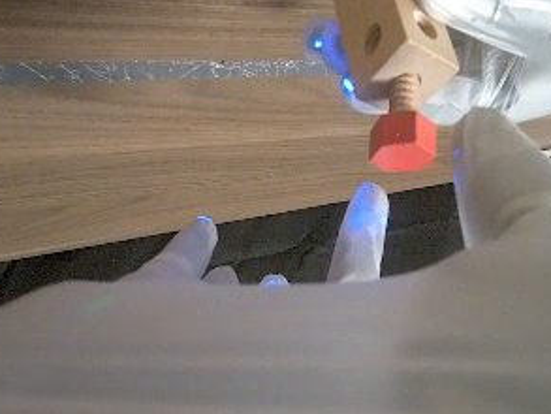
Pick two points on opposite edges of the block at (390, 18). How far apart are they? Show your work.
Actual size: about 3.1 cm
Edge pixels: (341, 35), (420, 9)
Apparent size = sqrt((420 - 341)^2 + (35 - 9)^2) = 83 px
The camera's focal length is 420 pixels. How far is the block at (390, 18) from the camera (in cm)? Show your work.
Depth = focal length * actual size / apparent size = 420 * 3.1 / 83 = 15.7 cm
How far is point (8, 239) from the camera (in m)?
0.42
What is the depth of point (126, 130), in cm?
35.4
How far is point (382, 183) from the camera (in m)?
0.66
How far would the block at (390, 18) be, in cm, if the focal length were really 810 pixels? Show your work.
Depth = focal length * actual size / apparent size = 810 * 3.1 / 83 = 30.3 cm
